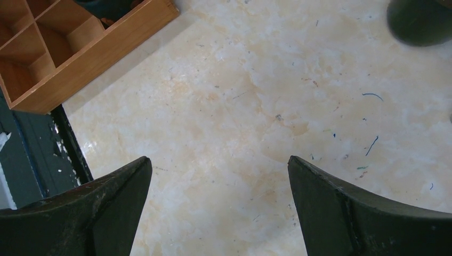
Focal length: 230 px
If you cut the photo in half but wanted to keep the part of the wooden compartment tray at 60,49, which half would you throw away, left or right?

right

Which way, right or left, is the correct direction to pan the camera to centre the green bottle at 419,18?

right

